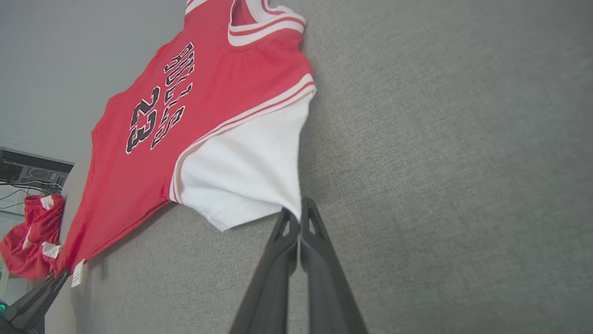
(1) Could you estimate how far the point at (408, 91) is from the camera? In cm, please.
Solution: about 14.8 cm
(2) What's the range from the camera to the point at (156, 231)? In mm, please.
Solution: about 279 mm
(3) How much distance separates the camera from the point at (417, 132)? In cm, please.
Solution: about 13.9 cm
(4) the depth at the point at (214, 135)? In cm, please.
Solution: about 18.7 cm
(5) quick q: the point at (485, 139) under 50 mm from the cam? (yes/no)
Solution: no
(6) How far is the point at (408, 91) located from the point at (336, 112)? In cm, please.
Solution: about 5.0 cm
